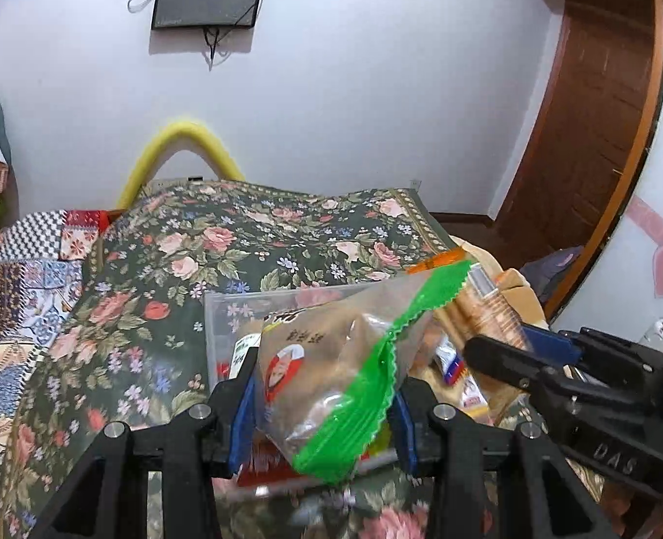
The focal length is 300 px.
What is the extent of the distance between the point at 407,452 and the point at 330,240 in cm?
43.6

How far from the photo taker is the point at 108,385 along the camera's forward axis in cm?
20.1

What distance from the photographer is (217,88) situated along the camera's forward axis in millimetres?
986

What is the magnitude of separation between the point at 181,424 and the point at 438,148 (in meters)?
1.82

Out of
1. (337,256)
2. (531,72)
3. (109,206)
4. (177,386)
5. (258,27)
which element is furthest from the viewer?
(531,72)

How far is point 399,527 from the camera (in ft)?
0.54

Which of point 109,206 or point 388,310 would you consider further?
point 109,206

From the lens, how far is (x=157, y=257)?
1.145 ft

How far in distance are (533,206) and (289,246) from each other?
2007 mm

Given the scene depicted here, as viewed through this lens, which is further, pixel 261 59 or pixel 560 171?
pixel 560 171

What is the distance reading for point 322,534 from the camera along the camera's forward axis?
6.28 inches

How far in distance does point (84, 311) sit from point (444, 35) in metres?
1.73

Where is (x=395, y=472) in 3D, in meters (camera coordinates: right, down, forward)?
(0.055, 0.171, 0.209)

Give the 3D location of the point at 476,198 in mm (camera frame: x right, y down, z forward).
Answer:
(1065, -525, 1987)

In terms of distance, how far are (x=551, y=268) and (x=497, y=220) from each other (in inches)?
30.52

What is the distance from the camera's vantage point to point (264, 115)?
3.737ft

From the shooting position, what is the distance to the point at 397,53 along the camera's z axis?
3.685 ft

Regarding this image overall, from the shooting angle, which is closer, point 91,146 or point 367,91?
point 91,146

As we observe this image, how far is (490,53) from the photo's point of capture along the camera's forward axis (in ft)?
4.02

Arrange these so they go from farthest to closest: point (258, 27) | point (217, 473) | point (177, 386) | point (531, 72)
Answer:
point (531, 72)
point (258, 27)
point (177, 386)
point (217, 473)

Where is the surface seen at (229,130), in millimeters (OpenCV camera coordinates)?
(-429, -591, 1125)

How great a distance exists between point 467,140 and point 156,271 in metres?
1.85

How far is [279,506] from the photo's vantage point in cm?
17.6
